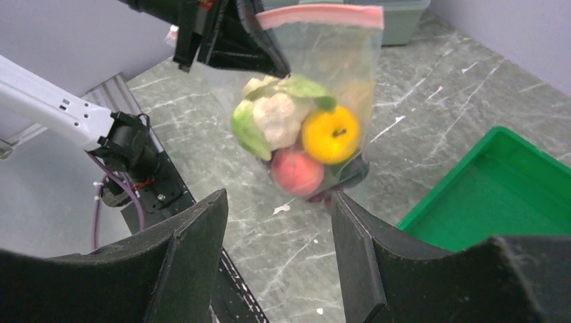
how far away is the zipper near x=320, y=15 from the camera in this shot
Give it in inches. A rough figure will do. 9 inches
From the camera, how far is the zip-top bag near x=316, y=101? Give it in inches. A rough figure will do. 13 inches
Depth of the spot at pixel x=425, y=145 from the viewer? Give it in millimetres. 555 millimetres
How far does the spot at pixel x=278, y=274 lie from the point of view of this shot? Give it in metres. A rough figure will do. 0.48 metres
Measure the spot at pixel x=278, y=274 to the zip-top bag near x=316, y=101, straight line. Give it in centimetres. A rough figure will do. 30 centimetres
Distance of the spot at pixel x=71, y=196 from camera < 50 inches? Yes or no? yes
